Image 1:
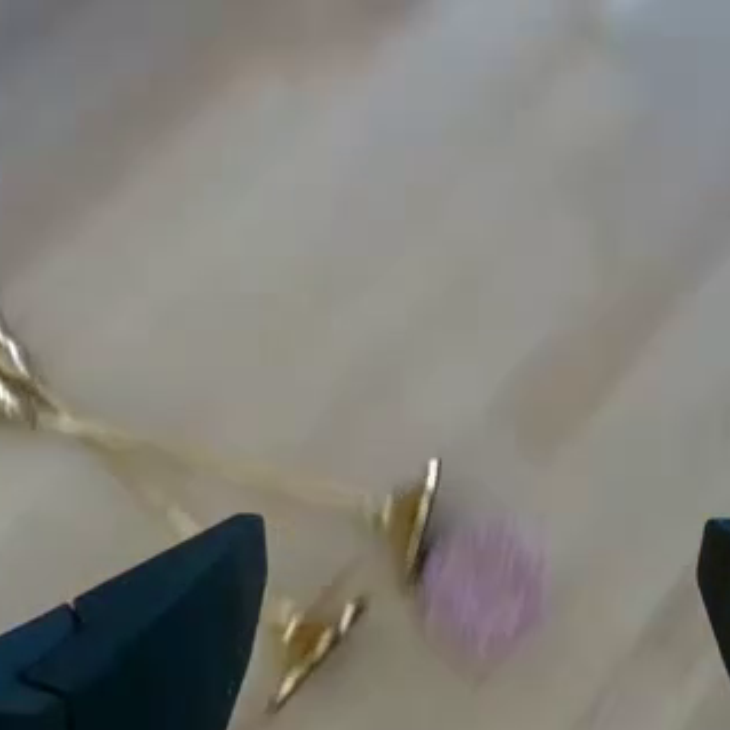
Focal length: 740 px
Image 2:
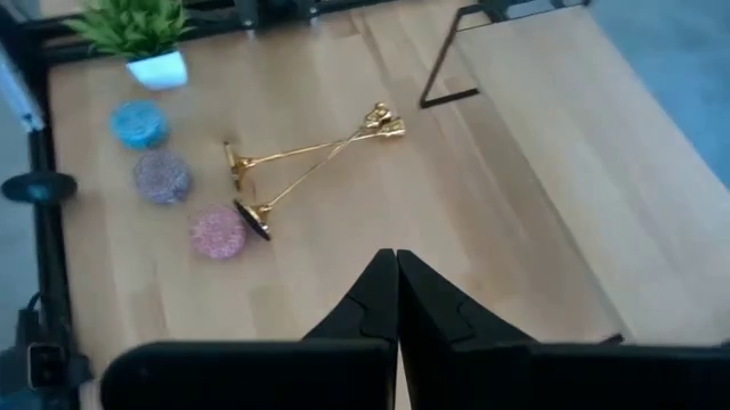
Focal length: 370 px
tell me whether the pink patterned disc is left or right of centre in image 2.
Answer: left
